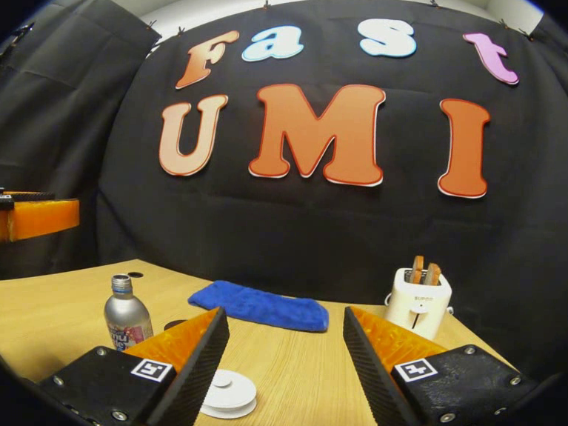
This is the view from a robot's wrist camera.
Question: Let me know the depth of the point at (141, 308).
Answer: 22.7 centimeters

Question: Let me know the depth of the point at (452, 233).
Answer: 46.9 centimeters

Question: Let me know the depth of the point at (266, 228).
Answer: 63.2 centimeters

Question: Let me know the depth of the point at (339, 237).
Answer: 57.6 centimeters

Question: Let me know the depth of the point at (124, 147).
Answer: 80.1 centimeters

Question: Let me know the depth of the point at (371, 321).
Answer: 12.0 centimeters

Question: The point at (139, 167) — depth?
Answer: 77.5 centimeters

